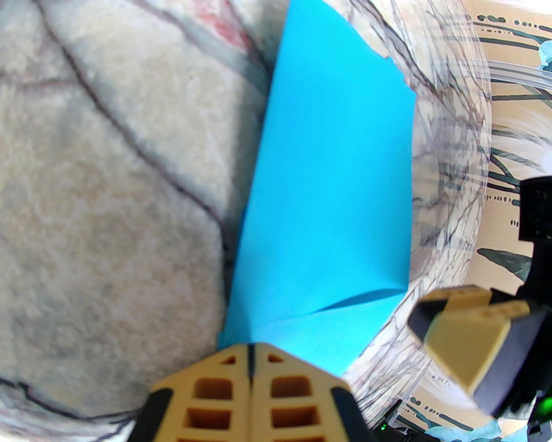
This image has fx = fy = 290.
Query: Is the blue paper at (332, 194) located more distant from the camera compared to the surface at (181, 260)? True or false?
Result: true
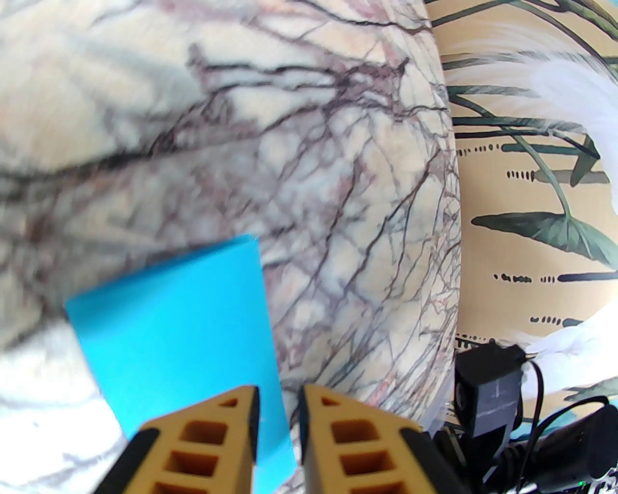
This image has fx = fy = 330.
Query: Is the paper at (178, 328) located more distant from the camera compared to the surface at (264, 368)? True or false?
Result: false
